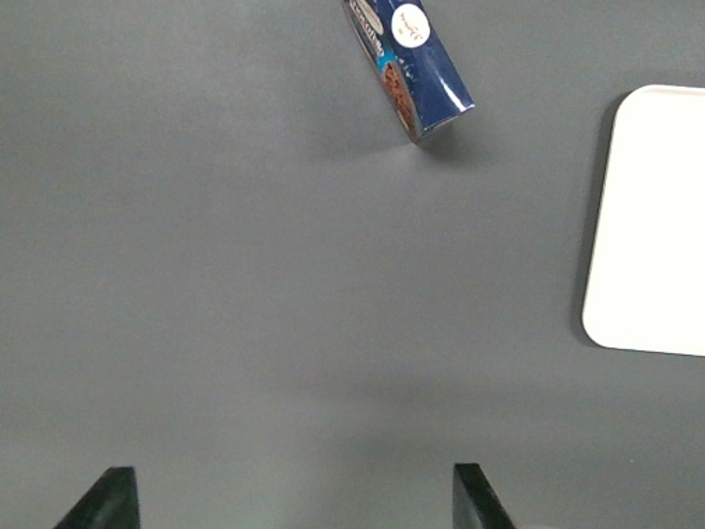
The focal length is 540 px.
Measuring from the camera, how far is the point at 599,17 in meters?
0.507

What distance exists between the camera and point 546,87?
0.521 meters

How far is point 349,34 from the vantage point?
51.5 cm

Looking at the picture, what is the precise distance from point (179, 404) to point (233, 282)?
0.517 feet

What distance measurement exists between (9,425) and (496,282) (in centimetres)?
57.0

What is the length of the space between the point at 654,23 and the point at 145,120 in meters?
0.480

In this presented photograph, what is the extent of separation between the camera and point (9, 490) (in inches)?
24.12

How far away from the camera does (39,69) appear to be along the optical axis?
514 millimetres

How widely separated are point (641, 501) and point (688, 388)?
0.143 m

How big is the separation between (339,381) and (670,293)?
355mm

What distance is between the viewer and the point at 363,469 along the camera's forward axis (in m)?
0.612

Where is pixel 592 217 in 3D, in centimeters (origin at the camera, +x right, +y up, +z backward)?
(23.9, 4.7, -55.1)

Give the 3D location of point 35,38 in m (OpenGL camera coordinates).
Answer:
(-0.300, 0.214, -0.508)

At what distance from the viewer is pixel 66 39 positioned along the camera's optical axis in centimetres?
50.9

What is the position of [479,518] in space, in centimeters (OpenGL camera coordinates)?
(2.8, -5.6, -11.8)

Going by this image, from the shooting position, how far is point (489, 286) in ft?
1.860

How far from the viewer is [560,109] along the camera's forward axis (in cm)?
52.6

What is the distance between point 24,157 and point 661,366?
696 millimetres
